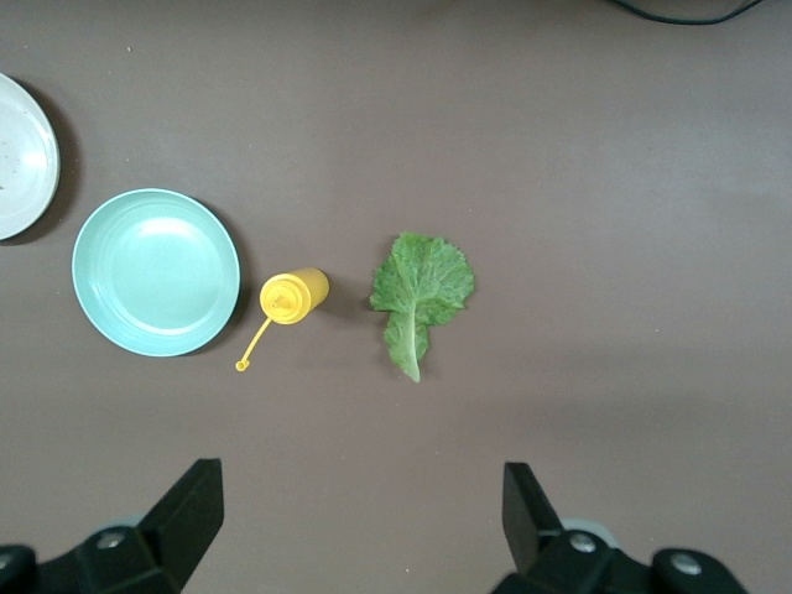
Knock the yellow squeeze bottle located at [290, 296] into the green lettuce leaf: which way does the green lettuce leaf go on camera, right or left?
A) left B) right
B
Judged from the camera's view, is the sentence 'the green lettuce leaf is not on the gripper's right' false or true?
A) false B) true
A
